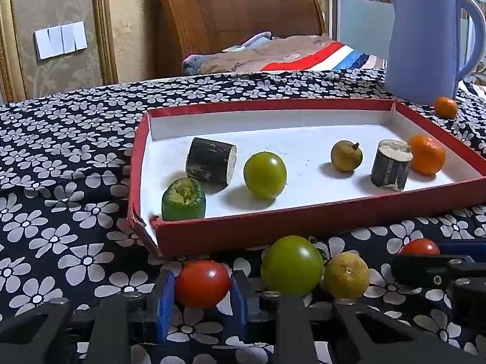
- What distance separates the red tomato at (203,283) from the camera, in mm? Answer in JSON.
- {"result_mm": 143}
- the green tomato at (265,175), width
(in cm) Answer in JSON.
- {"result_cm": 3.2}
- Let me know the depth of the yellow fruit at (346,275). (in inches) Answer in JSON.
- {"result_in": 6.6}
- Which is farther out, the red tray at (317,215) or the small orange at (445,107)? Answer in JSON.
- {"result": "small orange"}
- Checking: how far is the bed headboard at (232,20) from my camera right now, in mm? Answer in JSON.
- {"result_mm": 1421}
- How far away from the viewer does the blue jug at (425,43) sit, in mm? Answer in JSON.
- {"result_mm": 462}
